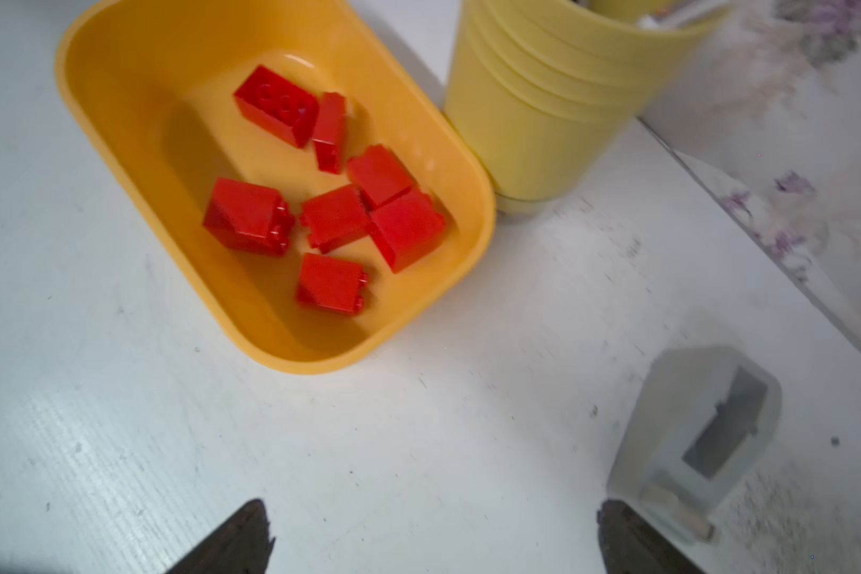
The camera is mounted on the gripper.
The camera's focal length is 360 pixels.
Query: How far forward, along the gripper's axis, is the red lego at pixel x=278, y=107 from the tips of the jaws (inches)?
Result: The red lego at pixel x=278, y=107 is 8.7 in ahead.
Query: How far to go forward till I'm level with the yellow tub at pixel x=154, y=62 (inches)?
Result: About 8.5 in.
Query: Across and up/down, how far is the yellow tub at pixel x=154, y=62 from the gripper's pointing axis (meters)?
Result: You'd move 0.176 m to the left and 0.120 m up.
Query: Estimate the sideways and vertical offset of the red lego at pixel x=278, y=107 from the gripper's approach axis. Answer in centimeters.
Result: The alignment correction needed for the red lego at pixel x=278, y=107 in gripper coordinates is 10.2 cm to the left and 9.7 cm up.
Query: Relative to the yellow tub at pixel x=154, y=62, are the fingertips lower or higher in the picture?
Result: In the picture, the fingertips appear lower than the yellow tub at pixel x=154, y=62.
